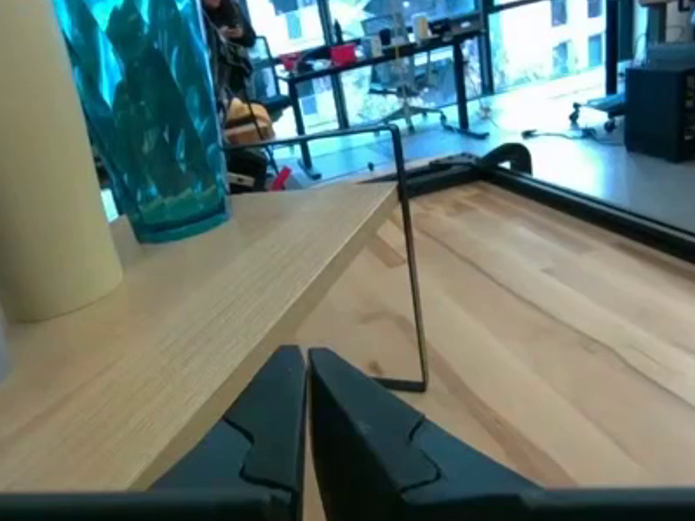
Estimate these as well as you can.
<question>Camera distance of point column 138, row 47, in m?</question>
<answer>From the viewpoint of this photo, point column 138, row 47 is 0.302 metres away.</answer>
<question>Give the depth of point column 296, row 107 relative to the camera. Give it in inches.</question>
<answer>The distance from the camera to point column 296, row 107 is 189.8 inches.</answer>
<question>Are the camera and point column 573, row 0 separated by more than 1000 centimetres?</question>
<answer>no</answer>
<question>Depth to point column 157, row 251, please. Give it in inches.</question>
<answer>The z-distance from the camera to point column 157, row 251 is 13.3 inches.</answer>
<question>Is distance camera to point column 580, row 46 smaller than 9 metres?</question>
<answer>yes</answer>
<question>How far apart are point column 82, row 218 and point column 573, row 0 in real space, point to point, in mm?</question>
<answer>The Euclidean distance from point column 82, row 218 to point column 573, row 0 measures 5211 millimetres.</answer>
